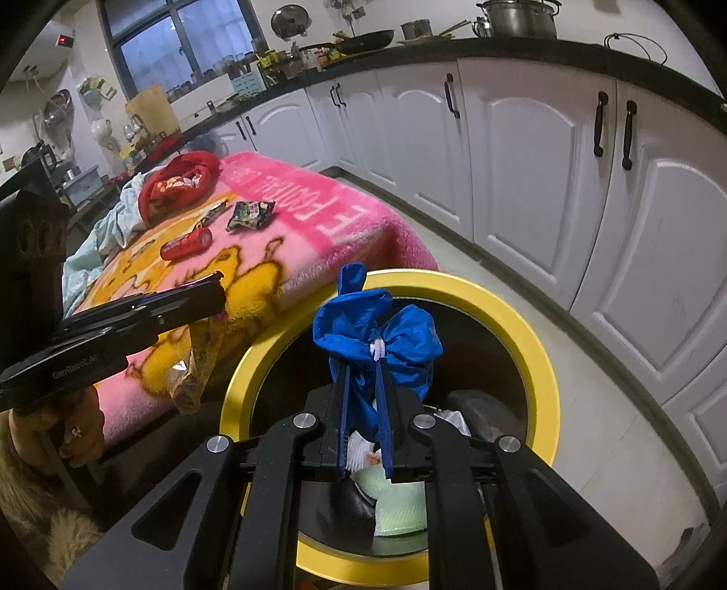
Question: Kindly provide the distance between the wrapper at x=196, y=363 and the crumpled blue glove at x=377, y=336. (in meters) A rough figure will do. Answer in JSON.
Answer: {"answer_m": 0.11}

Question: Can you tell how far the crumpled blue glove at x=377, y=336 is from the camera (meters)? A rough figure will do. Answer in JSON.
Answer: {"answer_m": 0.13}

Question: Let me know the depth of the wrapper at x=196, y=363. (in meters) A rough figure will do. Answer in JSON.
Answer: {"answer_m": 0.14}

Question: Distance of the spot at x=218, y=140 relative to the spot at x=485, y=182 (meters)? A rough figure will do. Answer in JSON.
Answer: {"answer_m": 1.40}

Question: quick q: the spot at x=218, y=140 under 2 m from the cam? Answer in JSON.
Answer: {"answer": true}

Question: Camera-to-spot at x=483, y=127 range (meters)? A rough figure will do. Answer in JSON.
Answer: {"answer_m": 0.53}

